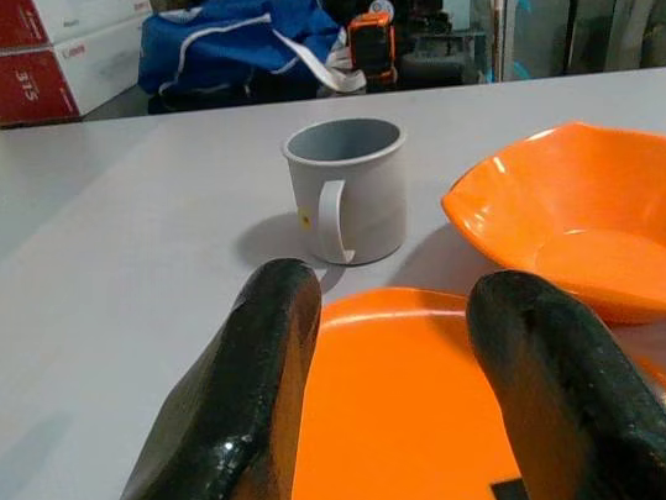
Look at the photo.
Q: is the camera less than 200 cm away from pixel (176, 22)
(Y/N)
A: Y
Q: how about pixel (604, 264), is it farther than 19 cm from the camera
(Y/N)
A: Y
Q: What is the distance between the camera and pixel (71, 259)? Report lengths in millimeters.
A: roughly 406 mm
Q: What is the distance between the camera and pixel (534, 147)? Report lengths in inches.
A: roughly 13.3 in
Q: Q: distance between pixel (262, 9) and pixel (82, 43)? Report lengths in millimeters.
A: roughly 300 mm
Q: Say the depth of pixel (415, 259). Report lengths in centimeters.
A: roughly 33.6 cm
